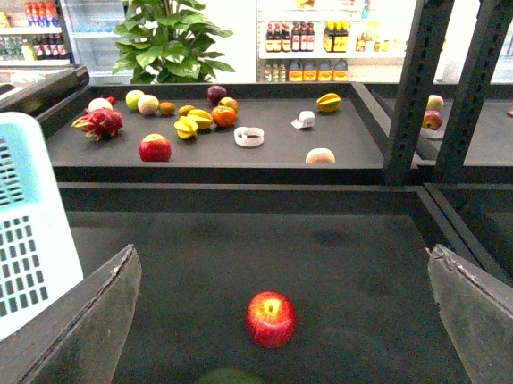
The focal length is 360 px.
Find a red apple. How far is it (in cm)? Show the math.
Location: (271, 313)
Endpoints: (271, 291), (271, 347)
Apparent size = 347 - 291 = 56 px
Real size: about 7.9 cm
Distance = focal length * real size / apparent size = 360 * 7.9 / 56 = 50.8 cm
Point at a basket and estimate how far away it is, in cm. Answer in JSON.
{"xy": [19, 256], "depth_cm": 50.0}
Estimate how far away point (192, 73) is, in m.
2.045
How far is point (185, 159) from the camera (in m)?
1.078
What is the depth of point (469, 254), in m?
0.625
